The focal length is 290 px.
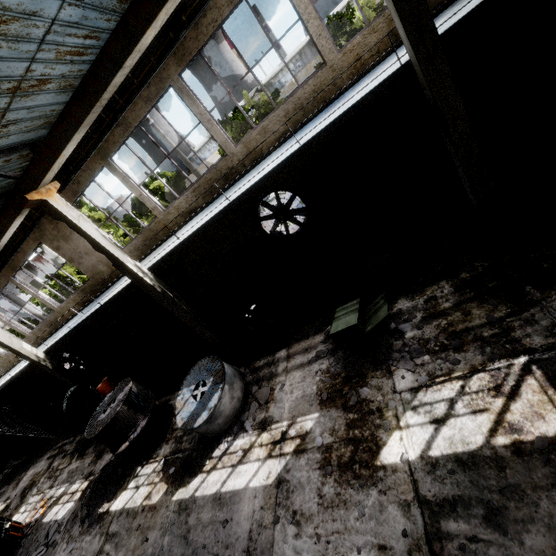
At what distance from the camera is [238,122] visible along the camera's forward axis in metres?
22.6

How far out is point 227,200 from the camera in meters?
8.93

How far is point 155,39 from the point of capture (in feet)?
27.0

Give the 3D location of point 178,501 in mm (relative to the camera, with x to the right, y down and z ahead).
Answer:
(-2543, 5703, 7260)

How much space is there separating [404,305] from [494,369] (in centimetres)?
238

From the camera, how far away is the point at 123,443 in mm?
9246

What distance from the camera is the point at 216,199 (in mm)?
11094

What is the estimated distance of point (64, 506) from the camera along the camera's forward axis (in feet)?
35.0

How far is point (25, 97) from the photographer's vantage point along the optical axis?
7.78 metres

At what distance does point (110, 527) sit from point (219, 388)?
213 inches

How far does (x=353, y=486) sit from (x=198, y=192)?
10.2 m

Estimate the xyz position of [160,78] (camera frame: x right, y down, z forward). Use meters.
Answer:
(-3.66, -6.21, 8.86)

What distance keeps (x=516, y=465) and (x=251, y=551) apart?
4.71 meters

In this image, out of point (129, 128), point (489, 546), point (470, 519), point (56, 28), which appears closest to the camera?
point (489, 546)

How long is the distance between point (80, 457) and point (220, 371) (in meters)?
10.1

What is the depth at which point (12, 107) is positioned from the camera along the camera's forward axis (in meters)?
7.72

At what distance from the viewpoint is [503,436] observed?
4.16m

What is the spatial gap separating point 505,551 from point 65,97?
47.5 feet

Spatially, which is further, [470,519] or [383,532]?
[383,532]

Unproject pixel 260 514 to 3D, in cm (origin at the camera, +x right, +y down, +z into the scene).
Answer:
(-35, 470, 566)

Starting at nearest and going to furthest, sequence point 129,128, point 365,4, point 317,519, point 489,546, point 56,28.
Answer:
point 489,546 < point 317,519 < point 56,28 < point 129,128 < point 365,4

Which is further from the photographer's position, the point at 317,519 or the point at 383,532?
the point at 317,519

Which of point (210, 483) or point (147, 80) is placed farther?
point (147, 80)
